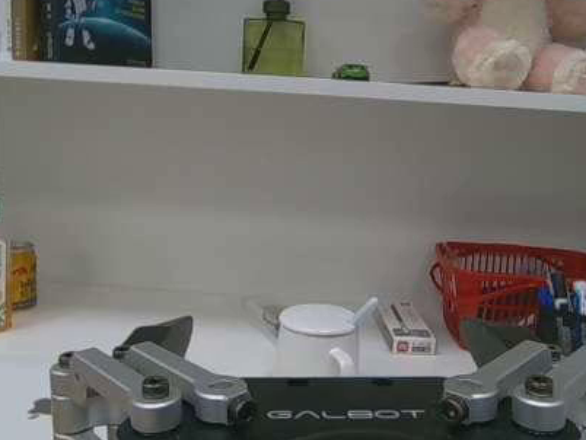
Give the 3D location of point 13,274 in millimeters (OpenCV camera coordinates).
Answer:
(-371, 72, 769)

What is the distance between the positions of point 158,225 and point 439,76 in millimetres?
478

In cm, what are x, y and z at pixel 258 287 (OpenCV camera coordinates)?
(-5.3, 10.5, 90.4)

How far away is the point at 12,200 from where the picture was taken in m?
0.897

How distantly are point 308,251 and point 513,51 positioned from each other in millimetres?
417

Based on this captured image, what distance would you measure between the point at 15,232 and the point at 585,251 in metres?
0.883

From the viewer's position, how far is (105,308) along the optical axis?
82.9 cm

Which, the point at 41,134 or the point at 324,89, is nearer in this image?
the point at 324,89

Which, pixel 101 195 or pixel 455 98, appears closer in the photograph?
pixel 455 98

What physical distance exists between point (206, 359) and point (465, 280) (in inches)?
13.18

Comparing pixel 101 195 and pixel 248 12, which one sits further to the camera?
pixel 101 195

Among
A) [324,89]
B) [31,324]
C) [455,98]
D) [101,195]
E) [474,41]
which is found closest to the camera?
[324,89]

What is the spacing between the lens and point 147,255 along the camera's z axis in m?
0.904

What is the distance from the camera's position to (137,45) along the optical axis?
0.795 metres

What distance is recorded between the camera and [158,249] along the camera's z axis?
35.48 inches

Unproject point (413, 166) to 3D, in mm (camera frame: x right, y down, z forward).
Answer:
(180, -80, 857)

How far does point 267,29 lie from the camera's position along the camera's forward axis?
0.790m

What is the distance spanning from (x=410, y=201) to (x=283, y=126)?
222 mm

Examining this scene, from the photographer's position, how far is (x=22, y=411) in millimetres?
533

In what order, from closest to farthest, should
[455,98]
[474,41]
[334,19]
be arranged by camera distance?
[455,98] → [474,41] → [334,19]

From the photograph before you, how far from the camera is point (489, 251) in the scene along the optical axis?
86.8 cm

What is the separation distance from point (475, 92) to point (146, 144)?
0.493 metres

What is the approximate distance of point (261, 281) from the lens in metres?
0.902
